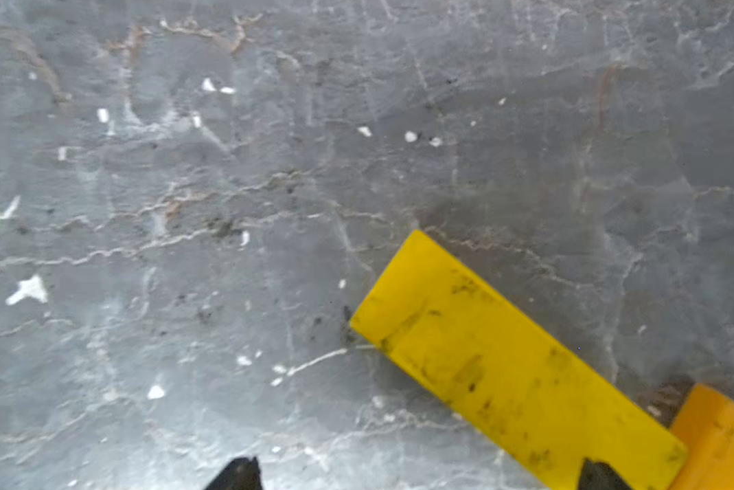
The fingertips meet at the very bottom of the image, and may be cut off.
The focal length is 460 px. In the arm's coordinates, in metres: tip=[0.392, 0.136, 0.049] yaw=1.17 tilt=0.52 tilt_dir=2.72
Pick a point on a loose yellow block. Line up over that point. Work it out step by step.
Loose yellow block: at (511, 376)
Spot straight below the gripper: (427, 412)
Offset right in the image: about 0.022 m
Offset up in the image: about 0.014 m
Image right, in the arm's axes = (cos(yaw), sin(yaw)) = (cos(1.17), sin(1.17)) = (0.390, 0.921)
Image up, in the arm's axes = (-sin(yaw), cos(yaw)) = (-0.921, 0.390)
Move = offset right * image right + offset up * image up = 0.022 * (0.390, 0.921) + 0.014 * (-0.921, 0.390) = (-0.004, 0.026) m
Target = tip + move = (0.392, 0.136) + (-0.004, 0.026) = (0.388, 0.162) m
Distance to move = sqrt((-0.004)^2 + 0.026^2) = 0.026 m
Already lined up (within 0.02 m)? 0.026 >= 0.02, so no
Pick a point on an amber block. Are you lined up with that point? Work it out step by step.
Amber block: at (731, 485)
Spot straight below the gripper: (427, 412)
Offset right in the image: about 0.079 m
Offset up in the image: about -0.012 m
Image right, in the arm's axes = (cos(yaw), sin(yaw)) = (cos(1.17), sin(1.17)) = (0.390, 0.921)
Image up, in the arm's axes = (-sin(yaw), cos(yaw)) = (-0.921, 0.390)
Move = offset right * image right + offset up * image up = 0.079 * (0.390, 0.921) + (-0.012) * (-0.921, 0.390) = (0.042, 0.068) m
Target = tip + move = (0.392, 0.136) + (0.042, 0.068) = (0.434, 0.204) m
Distance to move = sqrt(0.042^2 + 0.068^2) = 0.080 m
Lined up (within 0.02 m)? 0.080 >= 0.02, so no
